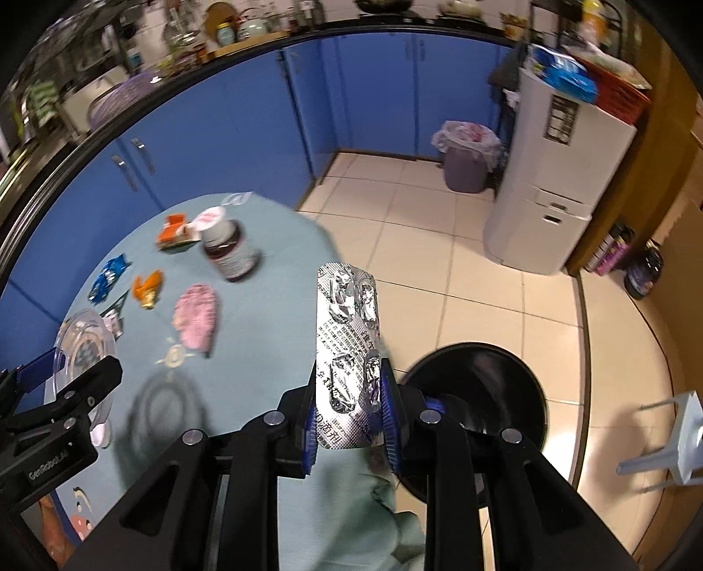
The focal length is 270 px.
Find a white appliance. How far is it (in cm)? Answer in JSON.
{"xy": [543, 213], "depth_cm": 67.2}
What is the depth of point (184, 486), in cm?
4.3
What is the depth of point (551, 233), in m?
0.72
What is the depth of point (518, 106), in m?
0.52
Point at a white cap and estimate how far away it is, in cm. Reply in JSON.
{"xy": [211, 222], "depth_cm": 19.7}
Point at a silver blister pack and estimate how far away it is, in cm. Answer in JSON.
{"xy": [347, 375], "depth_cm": 9.5}
